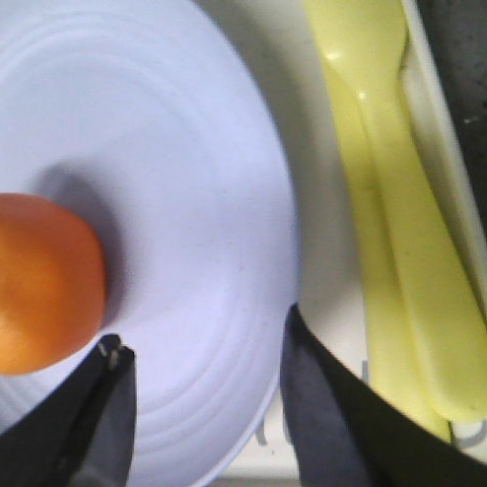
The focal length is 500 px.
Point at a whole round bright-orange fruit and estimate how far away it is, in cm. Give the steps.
Pixel: (13, 276)
Endpoints: (14, 194), (14, 373)
Apparent size = 373 - 194 = 179 px
Real size ~ 6.7 cm
Depth = focal length * real size / apparent size = 500 * 6.7 / 179 = 18.7 cm
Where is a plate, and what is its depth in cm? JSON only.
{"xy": [120, 111], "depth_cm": 21.7}
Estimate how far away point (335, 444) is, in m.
0.076
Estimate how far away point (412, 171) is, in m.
0.152
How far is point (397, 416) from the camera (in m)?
0.077
